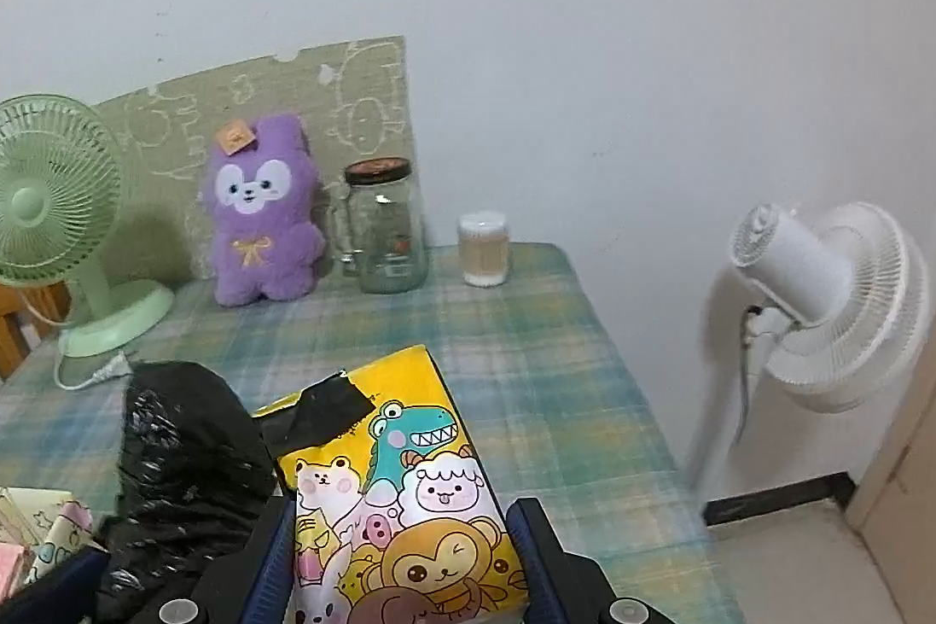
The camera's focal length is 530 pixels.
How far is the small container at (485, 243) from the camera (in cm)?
59.4
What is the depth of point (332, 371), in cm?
47.1
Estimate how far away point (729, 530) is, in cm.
106.2
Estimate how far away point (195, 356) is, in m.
0.53
